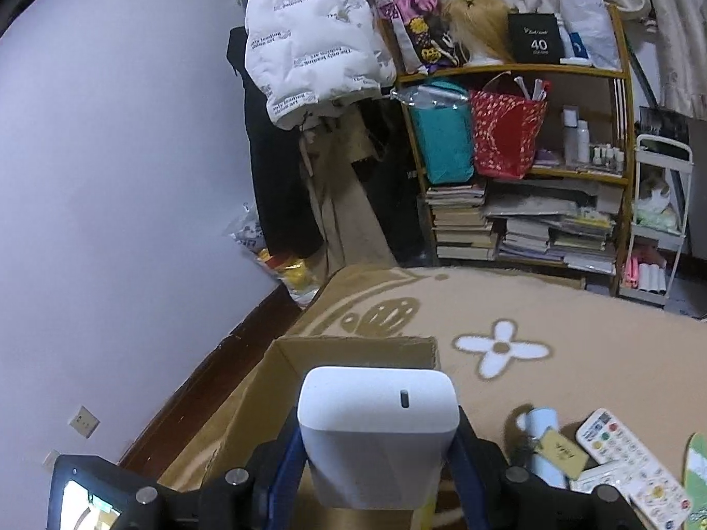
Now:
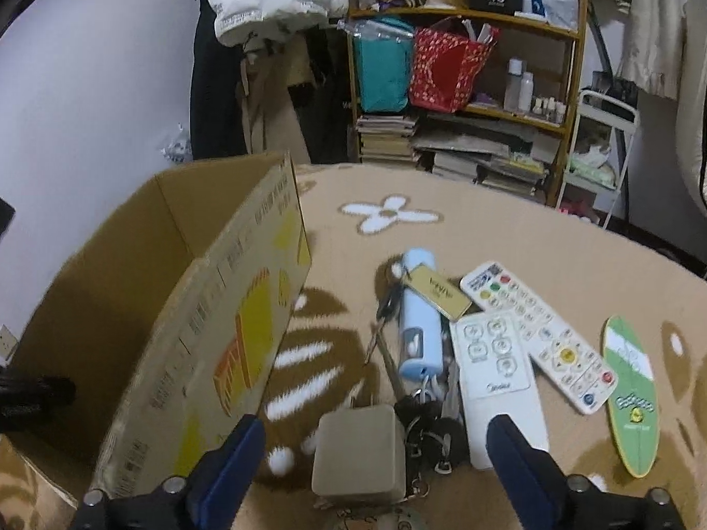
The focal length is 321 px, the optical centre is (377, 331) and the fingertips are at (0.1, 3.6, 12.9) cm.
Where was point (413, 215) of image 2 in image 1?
[525, 349]
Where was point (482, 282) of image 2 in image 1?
[595, 432]
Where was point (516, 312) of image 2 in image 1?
[621, 458]
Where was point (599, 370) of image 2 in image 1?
[680, 500]
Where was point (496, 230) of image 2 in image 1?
[600, 357]
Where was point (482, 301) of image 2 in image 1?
[594, 451]
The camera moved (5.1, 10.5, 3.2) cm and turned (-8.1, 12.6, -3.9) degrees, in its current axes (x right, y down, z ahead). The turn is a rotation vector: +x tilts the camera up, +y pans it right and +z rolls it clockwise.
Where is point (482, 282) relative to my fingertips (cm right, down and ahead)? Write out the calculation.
Same point in image 1: (595, 432)
Lens distortion: too large to triangulate
Depth ≈ 24.3 cm
Right of the camera ≈ 8.3 cm
Down from the camera ≈ -3.9 cm
From the fingertips = (right, down, depth) - fingertips = (8.3, -3.9, 24.3) - (0.1, 3.6, 12.9) = (8.2, -7.5, 11.4) cm
If I closed now, would that point be between the fingertips? no
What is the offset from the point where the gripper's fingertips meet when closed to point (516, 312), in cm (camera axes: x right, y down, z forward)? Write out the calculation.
Same point in image 1: (621, 458)
Lens distortion: too large to triangulate
Depth ≈ 22.2 cm
Right of the camera ≈ 10.3 cm
Down from the camera ≈ -1.5 cm
From the fingertips = (right, down, depth) - fingertips = (10.3, -1.5, 22.2) - (0.1, 3.6, 12.9) = (10.2, -5.1, 9.3) cm
If I closed now, would that point be between the fingertips? no
